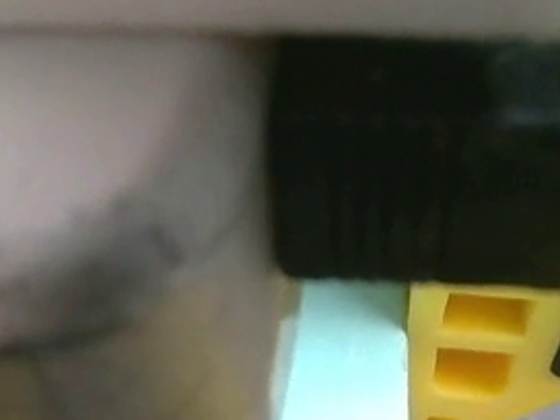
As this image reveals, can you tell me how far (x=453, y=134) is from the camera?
0.042 m

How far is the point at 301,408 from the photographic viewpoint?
0.091 meters

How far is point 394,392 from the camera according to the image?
3.79 inches

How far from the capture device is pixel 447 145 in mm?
42

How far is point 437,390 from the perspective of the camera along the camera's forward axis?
111 millimetres
